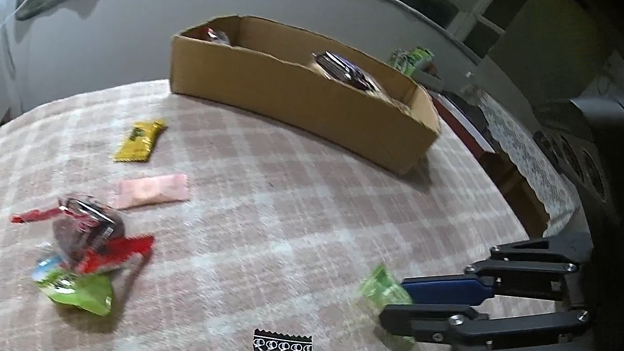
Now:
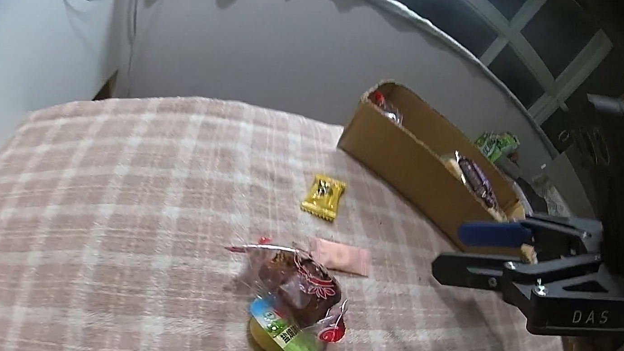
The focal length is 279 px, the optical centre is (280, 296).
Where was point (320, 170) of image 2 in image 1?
[142, 120]
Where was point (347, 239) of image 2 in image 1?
[164, 171]
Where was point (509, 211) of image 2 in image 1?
[410, 101]
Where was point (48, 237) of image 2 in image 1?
out of view
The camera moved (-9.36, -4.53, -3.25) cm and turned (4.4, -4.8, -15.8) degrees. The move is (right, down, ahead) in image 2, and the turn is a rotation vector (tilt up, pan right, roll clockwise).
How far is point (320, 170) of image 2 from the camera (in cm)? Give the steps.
In image 1: (142, 120)
Lens distortion: too large to triangulate
Estimated depth ≈ 23.2 cm
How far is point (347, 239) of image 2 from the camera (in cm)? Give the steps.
In image 1: (164, 171)
Lens distortion: too large to triangulate
Estimated depth ≈ 21.0 cm
